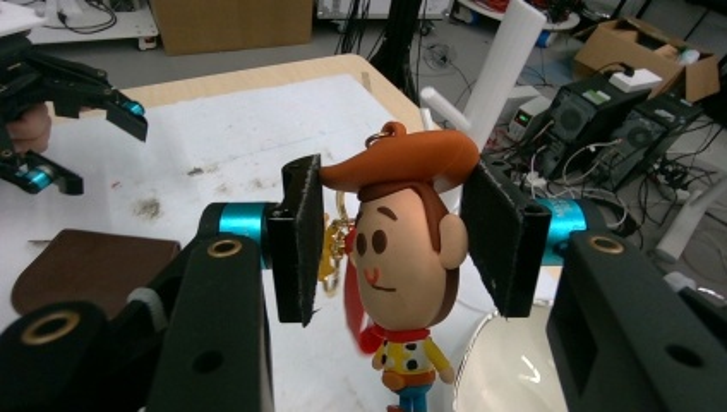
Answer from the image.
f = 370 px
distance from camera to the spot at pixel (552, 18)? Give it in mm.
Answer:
Approx. 2592 mm
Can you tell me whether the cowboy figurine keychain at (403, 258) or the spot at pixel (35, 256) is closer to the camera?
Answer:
The cowboy figurine keychain at (403, 258)
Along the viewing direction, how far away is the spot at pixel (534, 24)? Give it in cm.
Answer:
Approx. 17.7 cm
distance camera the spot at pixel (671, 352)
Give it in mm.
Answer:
Approx. 51 mm
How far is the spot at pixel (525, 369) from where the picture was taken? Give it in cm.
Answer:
Approx. 28.3 cm
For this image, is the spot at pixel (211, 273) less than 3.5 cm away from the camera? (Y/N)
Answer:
N
